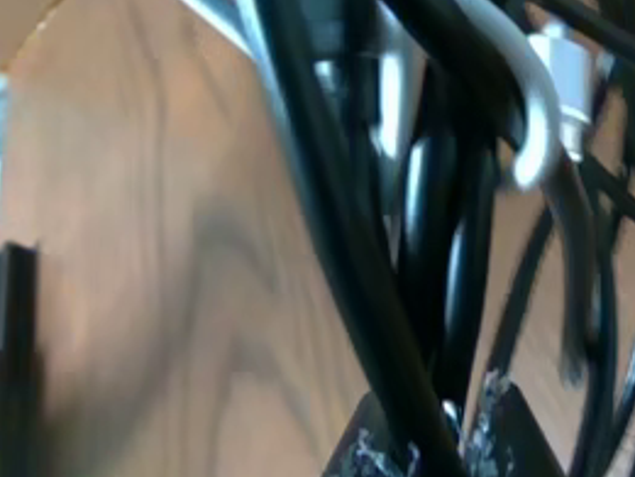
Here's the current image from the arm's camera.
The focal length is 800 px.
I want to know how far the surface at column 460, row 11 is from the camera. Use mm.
80
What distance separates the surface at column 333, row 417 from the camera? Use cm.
32.3
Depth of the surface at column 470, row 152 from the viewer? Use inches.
3.4
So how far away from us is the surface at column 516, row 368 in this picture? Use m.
0.266
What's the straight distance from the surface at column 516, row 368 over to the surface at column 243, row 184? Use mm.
220
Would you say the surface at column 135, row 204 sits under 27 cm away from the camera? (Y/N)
N
